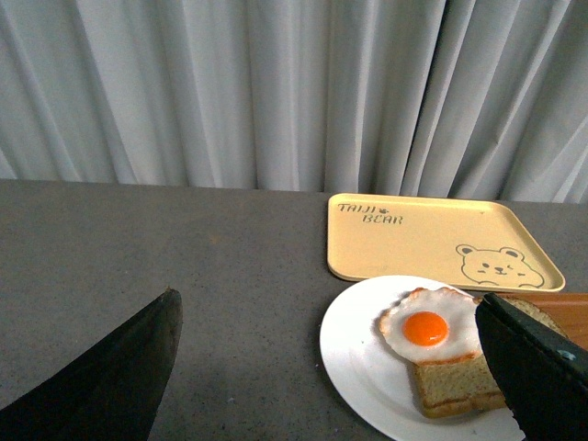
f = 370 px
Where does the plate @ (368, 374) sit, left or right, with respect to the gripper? The answer is right.
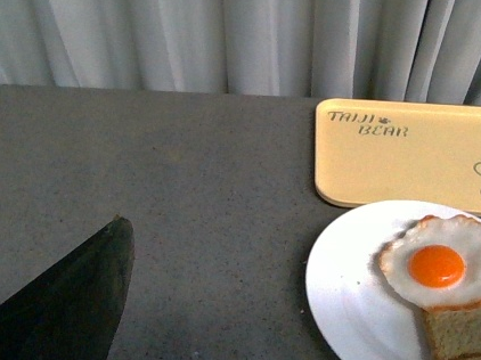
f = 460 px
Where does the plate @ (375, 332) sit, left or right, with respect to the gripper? The answer is right.
